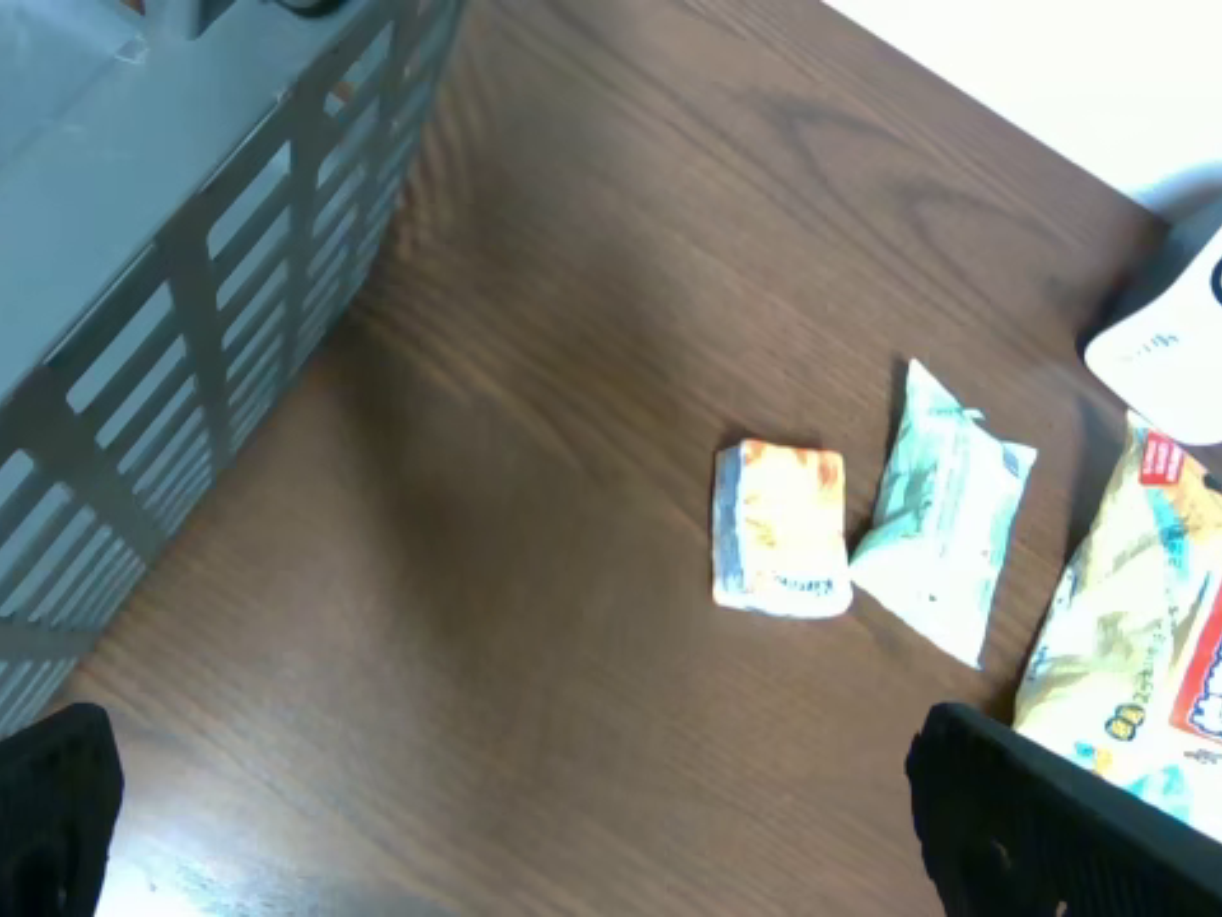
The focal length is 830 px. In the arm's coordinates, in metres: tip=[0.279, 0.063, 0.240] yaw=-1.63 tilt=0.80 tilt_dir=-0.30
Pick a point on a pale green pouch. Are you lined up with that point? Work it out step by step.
Pale green pouch: at (927, 559)
Spot straight below the gripper: (352, 738)
Offset right in the picture ~ 0.243 m
Offset up in the picture ~ 0.077 m
Picture right, in the arm's axes = (cos(yaw), sin(yaw)) = (cos(-1.63), sin(-1.63)) = (-0.059, -0.998)
Picture up, in the arm's axes = (-sin(yaw), cos(yaw)) = (0.998, -0.059)
Move = offset right * picture right + offset up * picture up = 0.243 * (-0.059, -0.998) + 0.077 * (0.998, -0.059) = (0.063, -0.247) m
New position = tip + move = (0.279, 0.063) + (0.063, -0.247) = (0.342, -0.184) m
Distance to move = sqrt(0.063**2 + (-0.247)**2) = 0.255 m
Lined up (within 0.02 m)? 0.255 >= 0.02, so no
